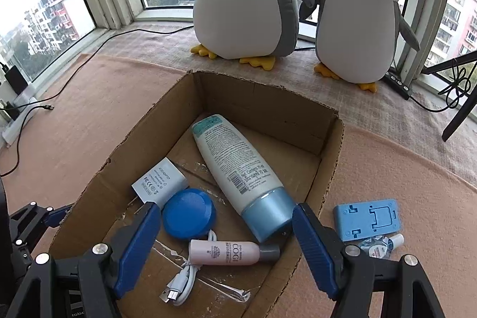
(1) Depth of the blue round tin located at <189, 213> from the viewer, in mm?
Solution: roughly 180 millimetres
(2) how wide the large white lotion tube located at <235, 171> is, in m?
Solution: roughly 0.05 metres
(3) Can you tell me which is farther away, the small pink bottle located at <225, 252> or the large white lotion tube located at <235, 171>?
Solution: the large white lotion tube
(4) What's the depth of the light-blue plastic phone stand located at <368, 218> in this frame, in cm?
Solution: roughly 17 centimetres
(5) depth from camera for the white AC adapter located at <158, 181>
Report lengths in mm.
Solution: roughly 196 millimetres
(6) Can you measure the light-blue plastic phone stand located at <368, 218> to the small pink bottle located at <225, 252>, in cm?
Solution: roughly 14 centimetres
